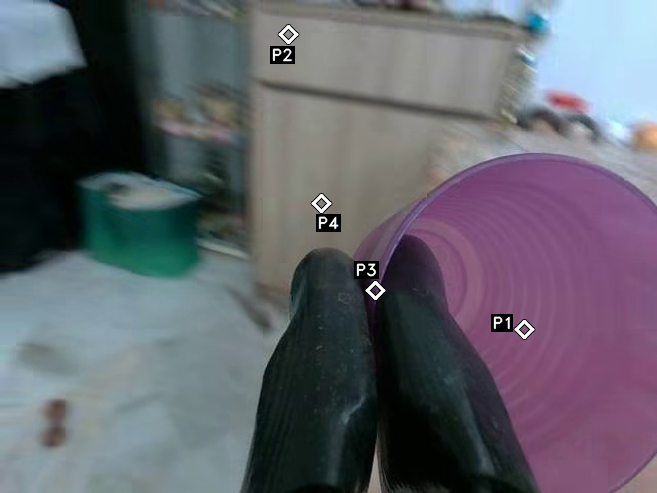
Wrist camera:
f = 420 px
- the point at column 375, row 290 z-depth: 3.0 in.
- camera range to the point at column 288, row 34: 36.0 in.
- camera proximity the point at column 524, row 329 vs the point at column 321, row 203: The point at column 524, row 329.
